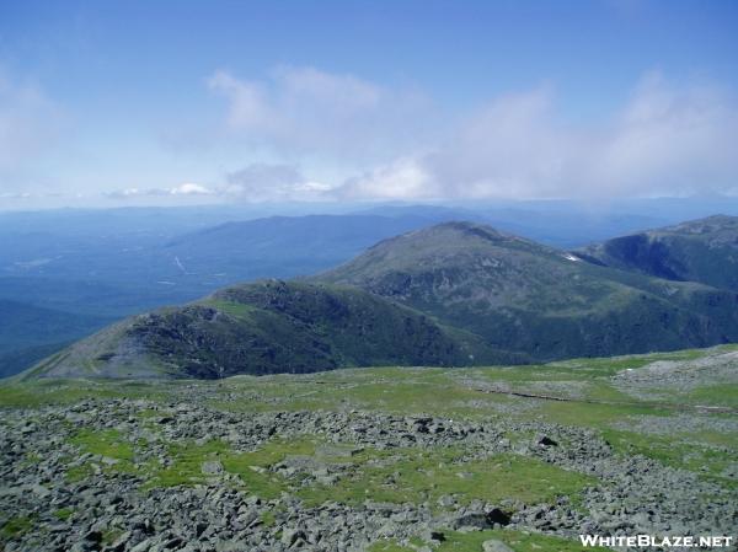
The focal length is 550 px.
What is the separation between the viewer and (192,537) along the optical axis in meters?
27.3

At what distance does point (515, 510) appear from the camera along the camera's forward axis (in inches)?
1280

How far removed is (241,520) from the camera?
1156 inches

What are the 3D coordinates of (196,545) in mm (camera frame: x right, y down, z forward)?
(-8165, 12727, 26047)

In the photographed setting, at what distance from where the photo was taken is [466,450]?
45.1 metres

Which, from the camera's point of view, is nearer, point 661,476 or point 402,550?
point 402,550

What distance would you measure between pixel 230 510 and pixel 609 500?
2272 centimetres

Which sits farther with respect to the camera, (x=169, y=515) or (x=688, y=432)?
(x=688, y=432)

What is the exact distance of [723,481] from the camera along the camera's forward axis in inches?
1542

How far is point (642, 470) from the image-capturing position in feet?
137

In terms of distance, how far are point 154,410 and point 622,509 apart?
40981mm

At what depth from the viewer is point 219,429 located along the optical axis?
47781mm

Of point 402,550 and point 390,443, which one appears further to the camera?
point 390,443

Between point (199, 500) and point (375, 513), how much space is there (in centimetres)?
1022

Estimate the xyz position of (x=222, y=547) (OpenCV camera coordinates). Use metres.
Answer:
(-7.00, 12.94, 26.25)

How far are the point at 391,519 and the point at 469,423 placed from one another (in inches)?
1017

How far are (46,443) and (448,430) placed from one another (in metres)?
32.8

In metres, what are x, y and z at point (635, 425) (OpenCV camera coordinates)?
(28.65, 16.14, 59.31)

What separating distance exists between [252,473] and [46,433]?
1967 cm

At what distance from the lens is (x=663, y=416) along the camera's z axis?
208ft

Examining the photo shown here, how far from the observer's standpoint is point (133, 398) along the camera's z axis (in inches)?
2552

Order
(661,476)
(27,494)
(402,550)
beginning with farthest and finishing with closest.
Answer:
(661,476) > (27,494) > (402,550)

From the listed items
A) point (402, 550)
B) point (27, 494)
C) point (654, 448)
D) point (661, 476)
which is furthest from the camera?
point (654, 448)
